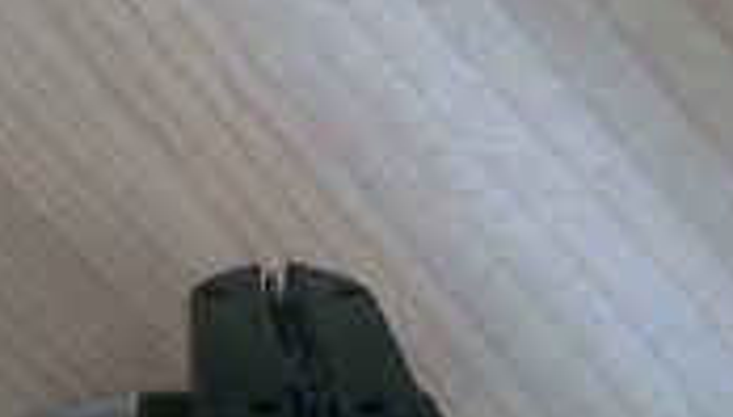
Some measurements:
The camera is separated from pixel (77, 296) by 140 mm.
The direct distance between pixel (638, 284) and pixel (532, 360) works out to 20 mm.
The Euclidean distance from pixel (465, 212) to pixel (507, 372) measures 26 mm.
The estimated depth of pixel (587, 229) from the camera is 149 mm.
The distance from the camera to pixel (638, 284) is 150 mm.
The actual distance between pixel (587, 229) and pixel (77, 296) is close to 80 mm.
